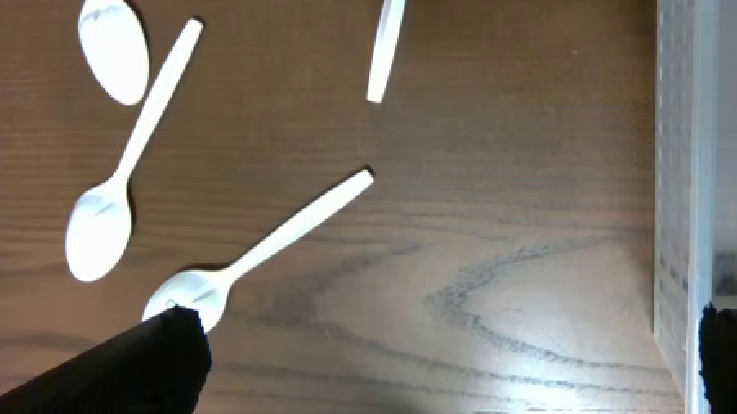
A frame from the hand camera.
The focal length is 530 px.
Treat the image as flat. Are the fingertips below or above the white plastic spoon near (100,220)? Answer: below
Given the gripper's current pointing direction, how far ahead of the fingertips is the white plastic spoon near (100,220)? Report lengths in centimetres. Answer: 18.5 cm
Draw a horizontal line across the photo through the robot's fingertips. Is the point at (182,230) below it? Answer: no
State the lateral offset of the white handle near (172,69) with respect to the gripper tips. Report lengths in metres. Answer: left 0.154 m
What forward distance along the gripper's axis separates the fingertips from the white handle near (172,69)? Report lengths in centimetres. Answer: 21.5 cm
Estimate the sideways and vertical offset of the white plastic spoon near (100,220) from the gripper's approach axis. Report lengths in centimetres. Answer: left 20.1 cm, down 9.9 cm
